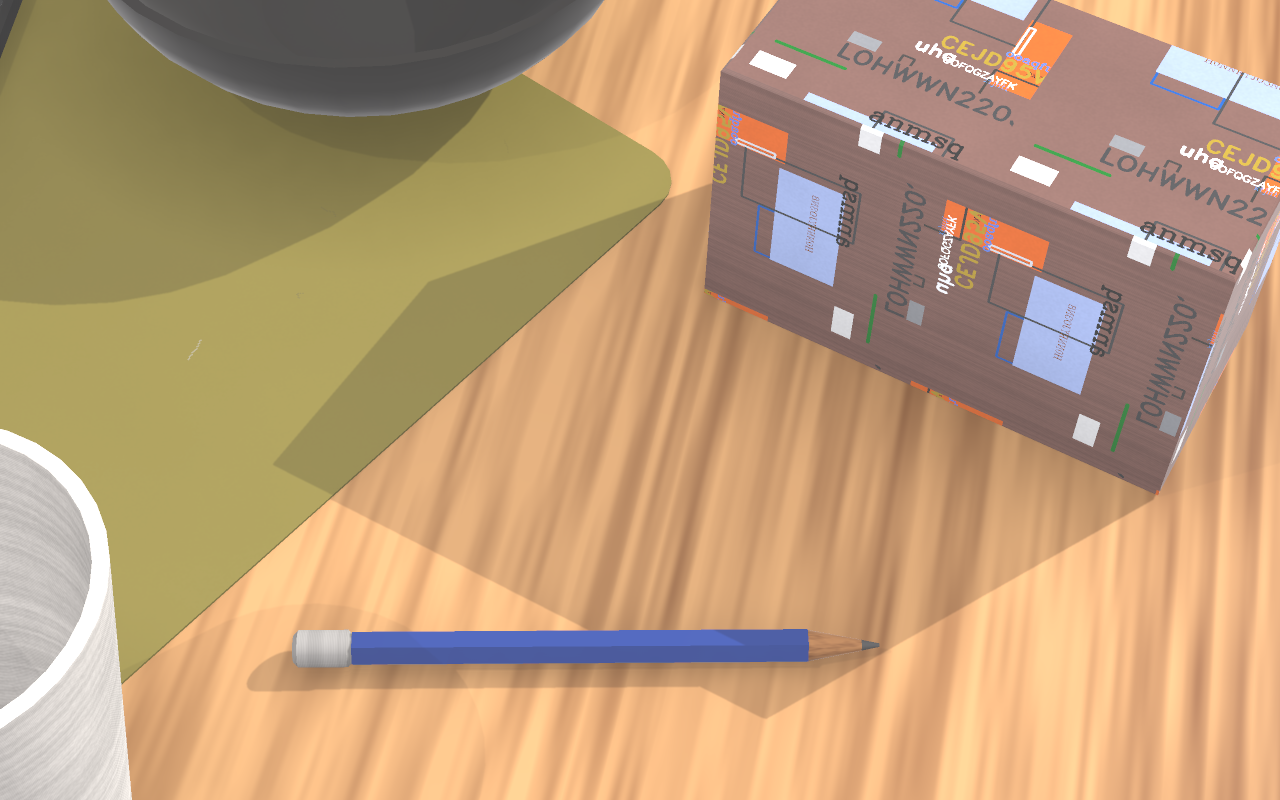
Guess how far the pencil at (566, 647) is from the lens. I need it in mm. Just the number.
461
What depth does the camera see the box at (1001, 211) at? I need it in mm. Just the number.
459
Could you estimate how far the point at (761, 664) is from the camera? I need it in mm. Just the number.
468
